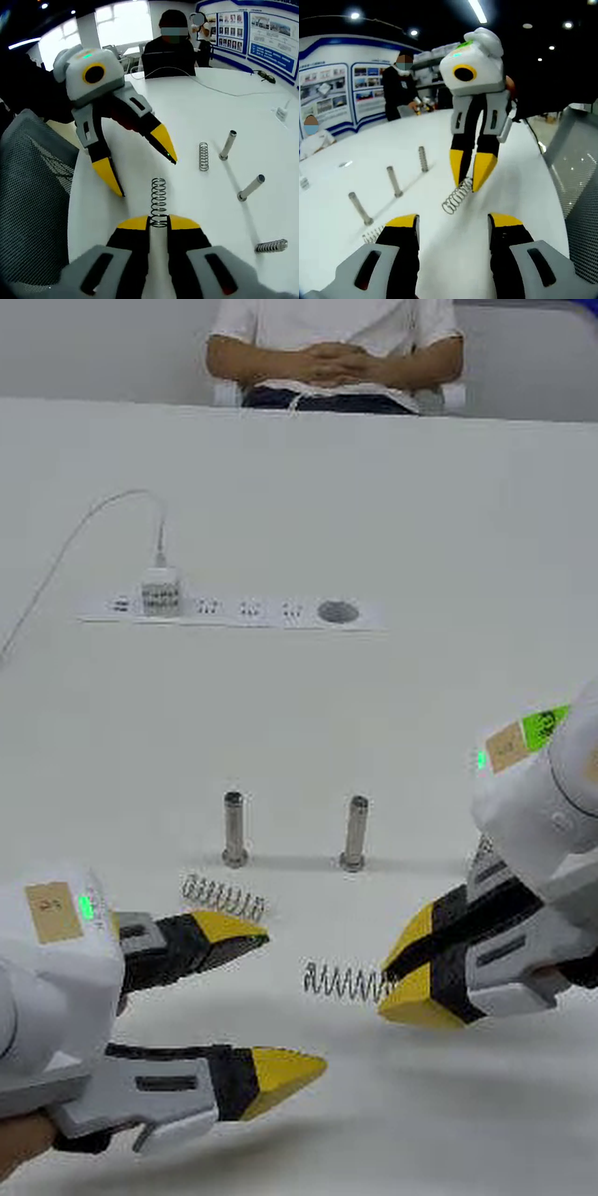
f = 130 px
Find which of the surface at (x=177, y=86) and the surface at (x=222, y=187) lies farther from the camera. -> The surface at (x=177, y=86), by depth.
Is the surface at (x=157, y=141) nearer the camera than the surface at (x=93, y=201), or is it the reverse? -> The surface at (x=157, y=141) is the nearer one.
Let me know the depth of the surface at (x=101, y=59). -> It's roughly 109 mm from the lens.
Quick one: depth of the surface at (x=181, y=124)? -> Maybe 274 mm.
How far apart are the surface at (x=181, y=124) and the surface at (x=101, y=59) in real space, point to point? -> Roughly 209 mm.
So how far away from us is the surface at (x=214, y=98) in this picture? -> The depth is 343 mm.
